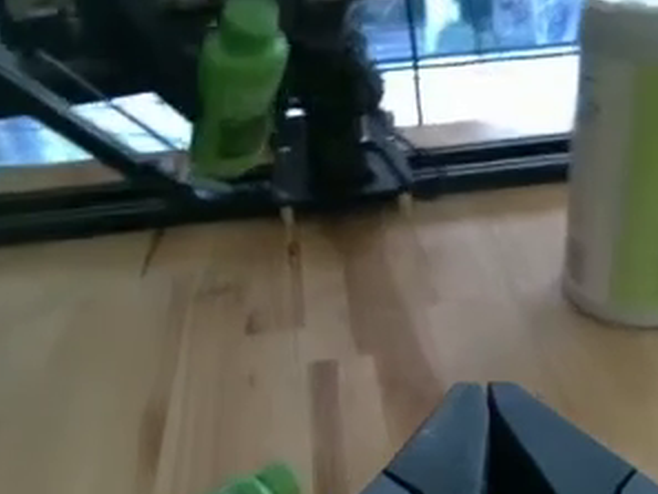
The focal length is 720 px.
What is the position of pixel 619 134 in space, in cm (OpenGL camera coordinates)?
(17.2, 6.7, -40.8)

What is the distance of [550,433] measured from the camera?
0.081m

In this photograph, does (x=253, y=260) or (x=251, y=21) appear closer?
(x=251, y=21)

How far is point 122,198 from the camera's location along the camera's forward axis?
2.270ft

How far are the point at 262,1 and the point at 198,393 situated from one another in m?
0.242

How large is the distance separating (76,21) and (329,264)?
0.279 meters

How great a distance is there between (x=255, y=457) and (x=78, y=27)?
24.0 centimetres

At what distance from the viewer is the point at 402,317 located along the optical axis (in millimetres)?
507

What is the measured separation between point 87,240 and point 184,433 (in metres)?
0.283

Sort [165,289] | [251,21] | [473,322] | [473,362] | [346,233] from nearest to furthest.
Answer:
1. [251,21]
2. [473,362]
3. [473,322]
4. [165,289]
5. [346,233]

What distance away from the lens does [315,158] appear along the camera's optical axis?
2.134 feet

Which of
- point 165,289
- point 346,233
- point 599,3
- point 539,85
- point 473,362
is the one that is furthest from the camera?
point 539,85

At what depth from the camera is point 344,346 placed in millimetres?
487

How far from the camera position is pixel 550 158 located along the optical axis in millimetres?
679

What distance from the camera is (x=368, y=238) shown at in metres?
0.613

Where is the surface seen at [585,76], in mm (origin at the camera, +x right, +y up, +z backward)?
(155, 103, -418)

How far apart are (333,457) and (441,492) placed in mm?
347

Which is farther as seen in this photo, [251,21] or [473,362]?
[473,362]

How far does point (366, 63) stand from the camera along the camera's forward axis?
612 millimetres

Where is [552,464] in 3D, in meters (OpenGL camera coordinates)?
(0.024, -0.023, -0.072)

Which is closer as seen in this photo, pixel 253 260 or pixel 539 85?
pixel 253 260

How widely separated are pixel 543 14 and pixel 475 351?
340.6cm

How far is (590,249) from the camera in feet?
1.505
